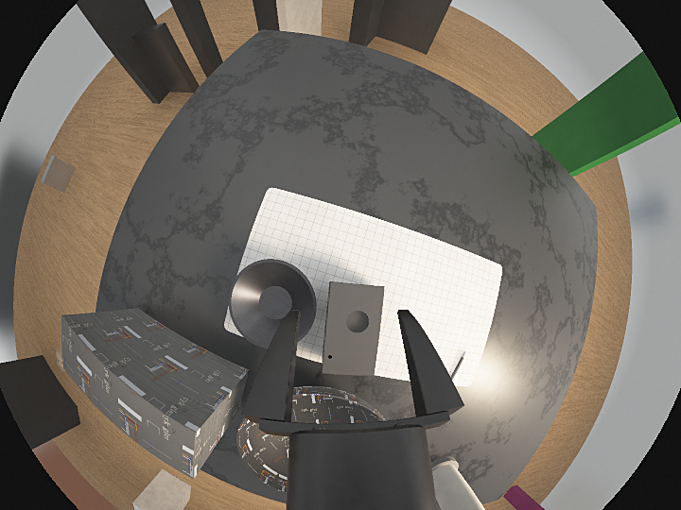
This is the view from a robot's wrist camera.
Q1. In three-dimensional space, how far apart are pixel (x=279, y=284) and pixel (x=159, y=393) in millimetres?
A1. 229

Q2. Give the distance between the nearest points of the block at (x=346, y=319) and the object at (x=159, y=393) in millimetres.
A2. 123

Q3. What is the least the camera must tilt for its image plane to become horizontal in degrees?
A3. 8

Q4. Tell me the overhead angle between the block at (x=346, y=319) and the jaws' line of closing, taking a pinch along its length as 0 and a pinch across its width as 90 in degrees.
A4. 84

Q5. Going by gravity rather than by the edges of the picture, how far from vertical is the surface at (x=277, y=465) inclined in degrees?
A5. 28

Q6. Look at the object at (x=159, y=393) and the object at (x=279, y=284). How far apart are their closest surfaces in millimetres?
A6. 62

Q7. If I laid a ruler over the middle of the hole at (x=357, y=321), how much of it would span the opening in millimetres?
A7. 30

